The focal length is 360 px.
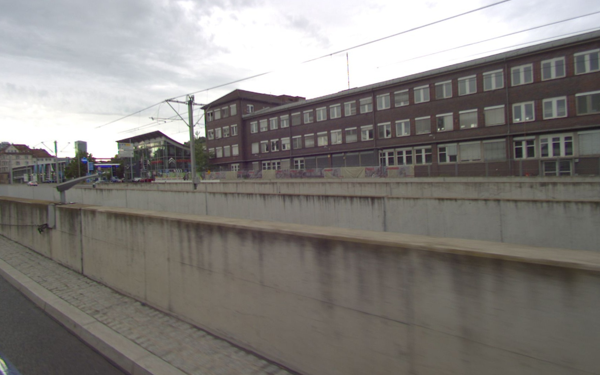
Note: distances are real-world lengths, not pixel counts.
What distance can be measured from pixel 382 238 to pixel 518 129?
34546mm

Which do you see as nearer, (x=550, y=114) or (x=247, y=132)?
(x=550, y=114)

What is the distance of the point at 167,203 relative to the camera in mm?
21725

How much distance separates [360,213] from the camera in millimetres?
12969

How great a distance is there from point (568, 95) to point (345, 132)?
26.1 metres

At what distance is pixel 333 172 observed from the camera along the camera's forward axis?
5123cm

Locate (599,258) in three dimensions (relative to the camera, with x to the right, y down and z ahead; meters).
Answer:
(7.03, 1.62, 8.98)

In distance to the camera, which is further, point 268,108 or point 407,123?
point 268,108

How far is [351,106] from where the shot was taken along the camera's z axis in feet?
173

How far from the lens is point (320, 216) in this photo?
46.3 ft

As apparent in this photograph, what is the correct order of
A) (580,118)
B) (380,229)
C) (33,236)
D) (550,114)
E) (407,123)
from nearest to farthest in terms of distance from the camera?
(33,236)
(380,229)
(580,118)
(550,114)
(407,123)

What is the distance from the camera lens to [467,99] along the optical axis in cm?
4243

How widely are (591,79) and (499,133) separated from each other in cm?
874

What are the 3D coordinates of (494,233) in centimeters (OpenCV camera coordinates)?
(533, 122, 1031)

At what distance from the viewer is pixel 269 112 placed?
63814 mm

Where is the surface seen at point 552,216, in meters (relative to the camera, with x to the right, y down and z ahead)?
(6.32, 0.71, 9.48)

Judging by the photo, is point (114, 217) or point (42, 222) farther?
point (114, 217)

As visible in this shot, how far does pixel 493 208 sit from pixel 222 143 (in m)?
66.1

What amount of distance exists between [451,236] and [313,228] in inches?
203

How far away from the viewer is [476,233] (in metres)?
10.6

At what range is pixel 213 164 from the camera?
245 feet

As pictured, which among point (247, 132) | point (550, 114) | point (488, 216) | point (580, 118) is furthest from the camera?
point (247, 132)

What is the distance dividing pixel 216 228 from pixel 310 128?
4156 centimetres
